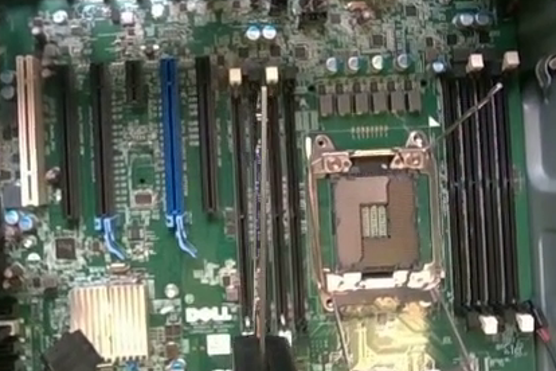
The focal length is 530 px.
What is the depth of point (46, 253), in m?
0.317
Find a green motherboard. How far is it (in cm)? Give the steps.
Position in the image: (297, 125)
Edges: (5, 216), (524, 184)
Size in the image = sqrt((524 - 5)^2 + (216 - 184)^2) = 520 px
True size: about 30.7 cm
Distance = focal length * true size / size in the image = 530 * 30.7 / 520 = 31.3 cm
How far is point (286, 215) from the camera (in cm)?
31.3
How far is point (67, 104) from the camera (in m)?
0.309
